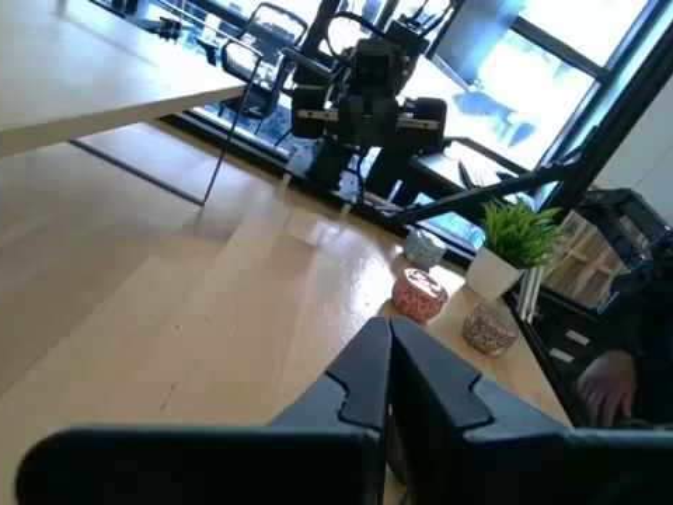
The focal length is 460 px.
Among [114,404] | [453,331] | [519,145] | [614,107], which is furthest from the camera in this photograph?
[519,145]

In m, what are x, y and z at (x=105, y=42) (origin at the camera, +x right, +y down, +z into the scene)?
(-0.182, -0.165, 0.360)

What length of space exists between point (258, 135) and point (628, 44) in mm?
3221

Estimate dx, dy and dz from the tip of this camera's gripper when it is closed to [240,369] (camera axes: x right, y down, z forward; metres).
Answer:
(-0.084, 0.067, 0.230)

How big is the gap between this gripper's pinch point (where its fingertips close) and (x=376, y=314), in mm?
405

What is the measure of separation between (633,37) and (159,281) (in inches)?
143.68

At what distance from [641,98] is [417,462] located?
769 millimetres

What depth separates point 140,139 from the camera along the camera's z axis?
24.46 inches

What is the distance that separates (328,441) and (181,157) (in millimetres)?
651

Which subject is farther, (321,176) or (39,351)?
(321,176)

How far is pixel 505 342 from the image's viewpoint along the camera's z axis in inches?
21.93

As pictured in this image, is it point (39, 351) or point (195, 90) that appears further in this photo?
point (195, 90)

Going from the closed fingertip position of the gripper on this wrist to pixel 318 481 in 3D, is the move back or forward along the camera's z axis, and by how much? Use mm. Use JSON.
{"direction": "back", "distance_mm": 74}

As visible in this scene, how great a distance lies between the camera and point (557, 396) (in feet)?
1.794

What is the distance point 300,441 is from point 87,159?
0.557 m

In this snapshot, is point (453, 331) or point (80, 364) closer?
point (80, 364)

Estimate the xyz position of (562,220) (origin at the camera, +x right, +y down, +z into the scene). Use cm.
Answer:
(37.5, -5.2, 74.3)

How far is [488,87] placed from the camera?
3245 millimetres

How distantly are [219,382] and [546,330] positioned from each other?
0.692m

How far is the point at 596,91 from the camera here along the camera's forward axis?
3.153m

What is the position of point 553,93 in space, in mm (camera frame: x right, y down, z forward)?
(1543, -1134, 3202)

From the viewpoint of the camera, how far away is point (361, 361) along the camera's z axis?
0.257ft

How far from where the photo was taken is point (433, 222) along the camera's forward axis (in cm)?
84.5

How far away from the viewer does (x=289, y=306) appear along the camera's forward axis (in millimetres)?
442

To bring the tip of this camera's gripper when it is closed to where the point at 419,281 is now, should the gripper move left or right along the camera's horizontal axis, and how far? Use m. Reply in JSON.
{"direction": "right", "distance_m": 0.090}

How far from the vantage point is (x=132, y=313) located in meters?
0.337

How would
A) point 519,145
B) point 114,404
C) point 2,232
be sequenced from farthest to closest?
point 519,145, point 2,232, point 114,404
